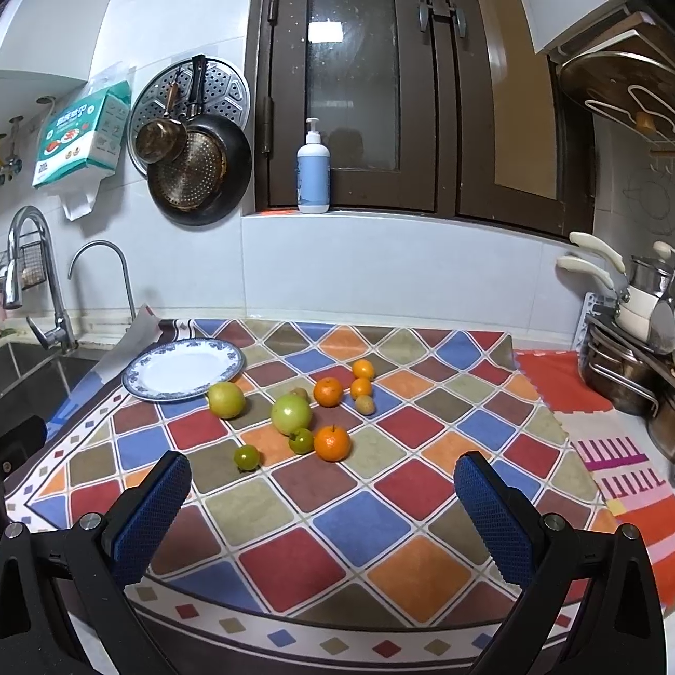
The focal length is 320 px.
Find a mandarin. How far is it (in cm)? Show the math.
Location: (332, 443)
Edges: (313, 443), (352, 443)
Size in pixels = 352 - 313 = 39 px
True size ≈ 4.2 cm
Depth = focal length × true size / size in pixels = 320 × 4.2 / 39 = 34.5 cm
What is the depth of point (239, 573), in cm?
21.5
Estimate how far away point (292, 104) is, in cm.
49.1
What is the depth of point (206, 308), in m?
0.642
